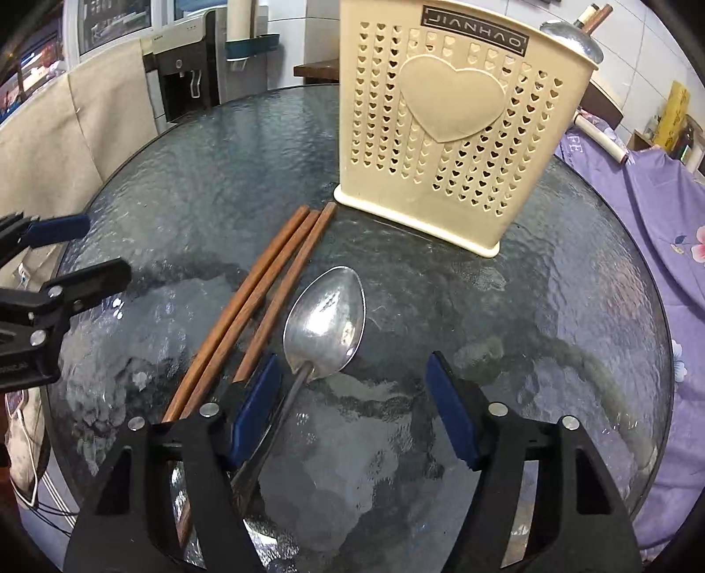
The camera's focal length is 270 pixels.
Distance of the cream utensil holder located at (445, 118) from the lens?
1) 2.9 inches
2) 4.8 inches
2
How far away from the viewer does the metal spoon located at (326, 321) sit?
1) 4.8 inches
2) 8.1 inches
1
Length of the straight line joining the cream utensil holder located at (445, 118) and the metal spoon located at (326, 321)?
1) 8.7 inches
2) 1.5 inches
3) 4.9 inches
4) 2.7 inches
3
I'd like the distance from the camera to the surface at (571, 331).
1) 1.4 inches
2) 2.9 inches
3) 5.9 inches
3
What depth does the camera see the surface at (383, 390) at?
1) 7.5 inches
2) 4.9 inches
2
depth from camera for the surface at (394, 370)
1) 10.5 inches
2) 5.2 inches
2
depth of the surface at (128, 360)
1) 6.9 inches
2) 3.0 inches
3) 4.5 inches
3
